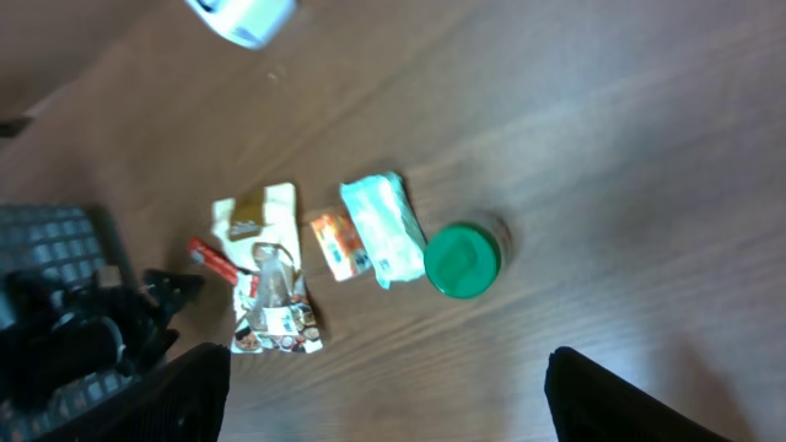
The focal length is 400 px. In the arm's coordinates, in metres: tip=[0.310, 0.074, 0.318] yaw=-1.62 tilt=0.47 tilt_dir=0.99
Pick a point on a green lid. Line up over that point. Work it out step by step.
Green lid: at (462, 251)
Spot straight below the gripper: (526, 195)
Gap right in the picture ≈ -0.042 m
Gap up in the picture ≈ -0.040 m
Picture right, in the arm's axes = (cos(yaw), sin(yaw)) = (cos(-1.62), sin(-1.62)) = (-0.049, -0.999)
Picture up, in the arm's axes = (-sin(yaw), cos(yaw)) = (0.999, -0.049)
Move = gap right × picture right + gap up × picture up = -0.042 × (-0.049, -0.999) + (-0.040) × (0.999, -0.049) = (-0.038, 0.044) m
New position = tip + move = (0.310, 0.074) + (-0.038, 0.044) = (0.272, 0.118) m
Distance to move = √((-0.038)² + 0.044²) = 0.058 m
Lined up before moving (within 0.02 m)? 0.058 ≥ 0.02, so no
